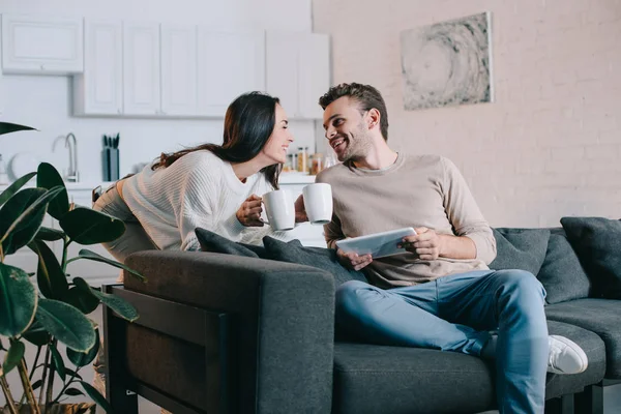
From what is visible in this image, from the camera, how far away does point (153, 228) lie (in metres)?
2.94

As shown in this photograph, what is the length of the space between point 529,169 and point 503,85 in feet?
2.04

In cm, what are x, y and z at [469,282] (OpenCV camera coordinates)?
(49, 23, 252)

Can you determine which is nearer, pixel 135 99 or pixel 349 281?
pixel 349 281

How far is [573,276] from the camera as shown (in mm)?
3312

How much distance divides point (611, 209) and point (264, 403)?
3493mm

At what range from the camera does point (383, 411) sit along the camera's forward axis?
2068mm

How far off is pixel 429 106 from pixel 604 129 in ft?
5.11

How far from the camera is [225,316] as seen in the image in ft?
6.55

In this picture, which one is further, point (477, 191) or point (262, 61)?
point (262, 61)

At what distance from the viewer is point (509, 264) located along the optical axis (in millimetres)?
3191

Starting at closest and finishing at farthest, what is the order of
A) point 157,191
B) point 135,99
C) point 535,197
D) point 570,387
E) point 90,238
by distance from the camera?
point 90,238
point 570,387
point 157,191
point 535,197
point 135,99

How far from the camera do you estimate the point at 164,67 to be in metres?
6.45

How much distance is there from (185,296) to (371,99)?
112 centimetres

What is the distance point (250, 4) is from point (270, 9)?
0.63 ft

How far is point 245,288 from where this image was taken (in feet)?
6.48

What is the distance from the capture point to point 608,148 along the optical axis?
4.82m

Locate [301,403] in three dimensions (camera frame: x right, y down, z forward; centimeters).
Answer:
(-2, 47, 196)

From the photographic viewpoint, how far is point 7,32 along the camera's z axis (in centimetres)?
599

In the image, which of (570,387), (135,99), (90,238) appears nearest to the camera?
(90,238)

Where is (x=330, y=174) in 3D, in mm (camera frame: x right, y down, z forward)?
(71, -115, 2887)

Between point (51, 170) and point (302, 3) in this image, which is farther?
point (302, 3)

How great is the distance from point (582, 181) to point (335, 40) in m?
2.85
